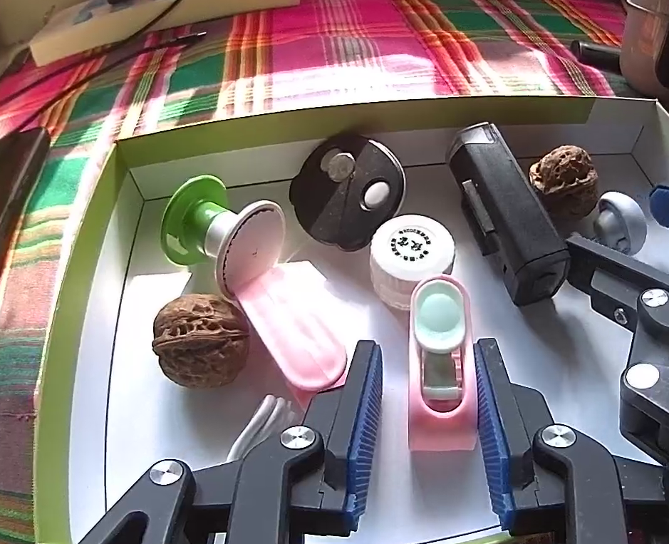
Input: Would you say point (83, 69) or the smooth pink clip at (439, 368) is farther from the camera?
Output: point (83, 69)
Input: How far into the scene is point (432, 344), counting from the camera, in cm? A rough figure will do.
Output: 11 cm
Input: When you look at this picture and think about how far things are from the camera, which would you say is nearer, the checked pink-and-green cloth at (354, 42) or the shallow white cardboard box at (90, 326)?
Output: the shallow white cardboard box
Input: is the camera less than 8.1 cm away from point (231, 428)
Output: no
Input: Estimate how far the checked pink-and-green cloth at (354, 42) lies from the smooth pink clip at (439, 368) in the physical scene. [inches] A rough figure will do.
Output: 9 in
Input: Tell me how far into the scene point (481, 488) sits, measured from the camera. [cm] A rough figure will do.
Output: 11 cm
